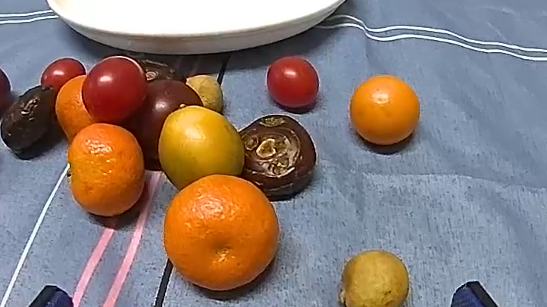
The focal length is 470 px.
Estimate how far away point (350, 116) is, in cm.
25.0
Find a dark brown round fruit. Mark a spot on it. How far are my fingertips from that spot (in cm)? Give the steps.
Where the fingertips would meet: pixel (268, 285), depth ≈ 12.9 cm
Dark brown round fruit: pixel (281, 156), depth ≈ 21.9 cm
Forward = object depth − fingertip depth = 21.9 − 12.9 = 9.0 cm
Right of the fingertips ≈ 0.7 cm
Down from the fingertips ≈ -3.7 cm
Straight-line distance = √(forward² + right² + down²) = √(9.0² + 0.7² + (-3.7)²) = 9.8 cm
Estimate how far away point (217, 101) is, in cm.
26.0
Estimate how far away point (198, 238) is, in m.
0.169
